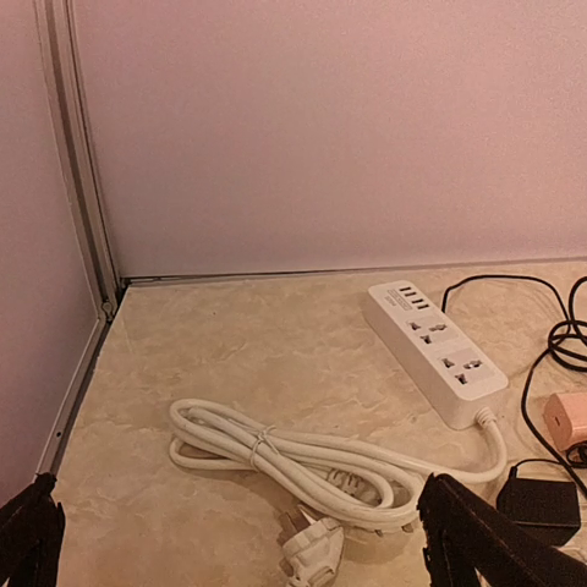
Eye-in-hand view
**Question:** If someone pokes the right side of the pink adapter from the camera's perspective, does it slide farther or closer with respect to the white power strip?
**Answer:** Closer.

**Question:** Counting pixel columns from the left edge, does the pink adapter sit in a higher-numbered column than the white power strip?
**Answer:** Yes.

